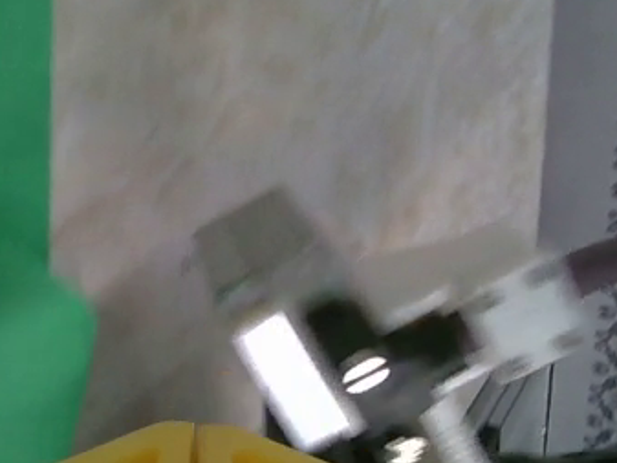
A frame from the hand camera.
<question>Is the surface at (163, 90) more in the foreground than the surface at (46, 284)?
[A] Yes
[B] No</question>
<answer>B</answer>
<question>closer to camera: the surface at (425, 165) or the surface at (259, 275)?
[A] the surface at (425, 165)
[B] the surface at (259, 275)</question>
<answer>B</answer>
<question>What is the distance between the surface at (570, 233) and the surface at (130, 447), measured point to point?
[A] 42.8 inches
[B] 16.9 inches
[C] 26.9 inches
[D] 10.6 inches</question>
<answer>C</answer>
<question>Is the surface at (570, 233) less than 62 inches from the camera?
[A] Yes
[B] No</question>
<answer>A</answer>
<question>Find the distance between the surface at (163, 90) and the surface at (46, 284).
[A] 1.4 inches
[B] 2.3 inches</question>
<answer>B</answer>
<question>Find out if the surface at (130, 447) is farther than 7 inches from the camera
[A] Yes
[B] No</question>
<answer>B</answer>
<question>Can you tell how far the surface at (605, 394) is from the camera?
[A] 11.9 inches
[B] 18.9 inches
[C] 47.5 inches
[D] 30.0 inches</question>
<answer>D</answer>
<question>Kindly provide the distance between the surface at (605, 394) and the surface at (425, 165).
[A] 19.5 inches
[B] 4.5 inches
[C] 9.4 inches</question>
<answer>A</answer>
